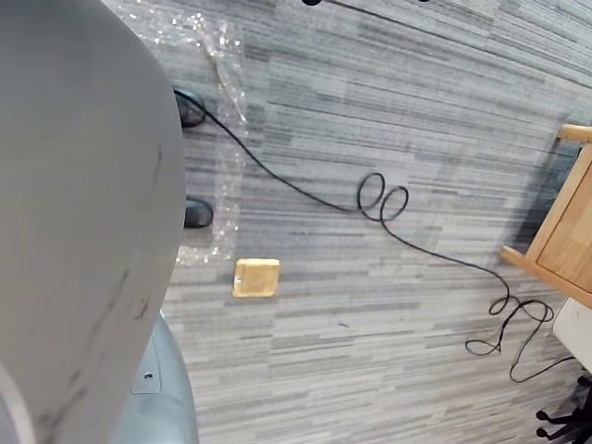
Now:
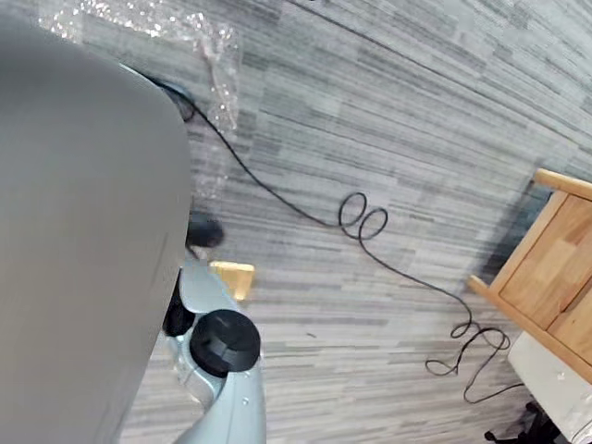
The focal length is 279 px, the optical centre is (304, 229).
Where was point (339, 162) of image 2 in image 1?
[352, 144]
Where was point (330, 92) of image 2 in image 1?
[335, 73]
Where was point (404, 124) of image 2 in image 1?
[415, 96]
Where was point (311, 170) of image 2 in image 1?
[324, 156]
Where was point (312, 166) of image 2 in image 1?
[325, 152]
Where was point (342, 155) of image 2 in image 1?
[354, 137]
